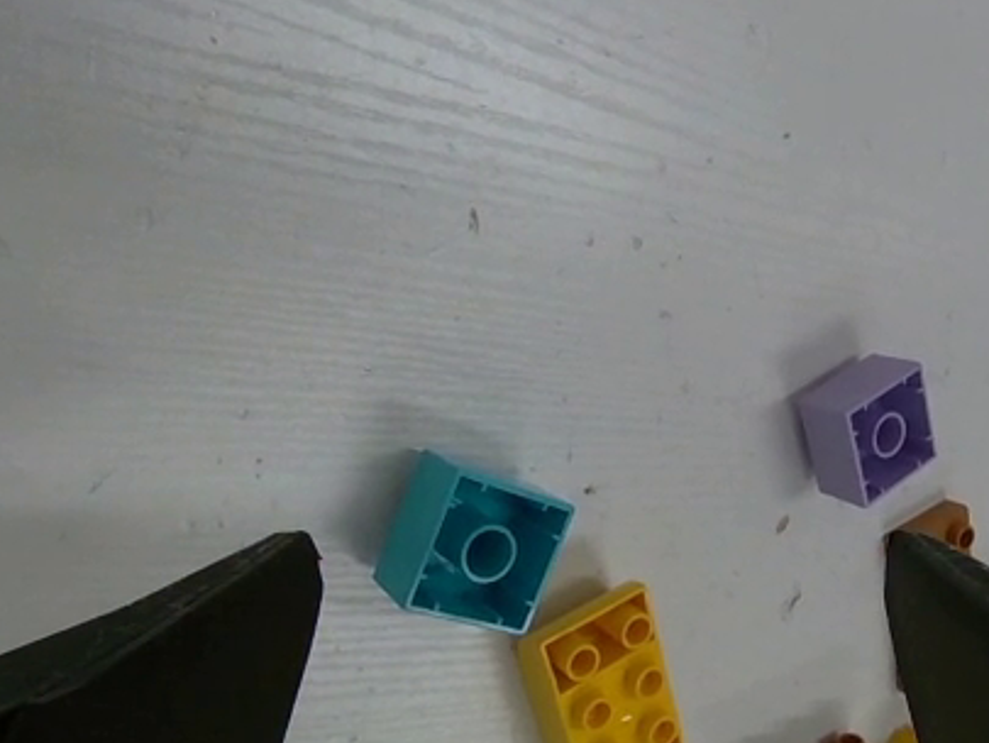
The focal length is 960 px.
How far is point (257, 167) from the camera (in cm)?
18.3
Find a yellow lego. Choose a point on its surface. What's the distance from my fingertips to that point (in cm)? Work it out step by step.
Where the fingertips would meet: pixel (594, 553), depth ≈ 14.9 cm
Yellow lego: pixel (614, 705), depth ≈ 23.7 cm
Forward = object depth - fingertip depth = 23.7 - 14.9 = 8.8 cm
Right of the fingertips ≈ 0.1 cm
Down from the fingertips ≈ 4.7 cm
Distance = √(forward² + right² + down²) = √(8.8² + 0.1² + 4.7²) = 10.0 cm
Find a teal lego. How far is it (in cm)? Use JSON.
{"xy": [474, 546], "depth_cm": 21.2}
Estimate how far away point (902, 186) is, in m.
0.28
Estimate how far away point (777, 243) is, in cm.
25.9
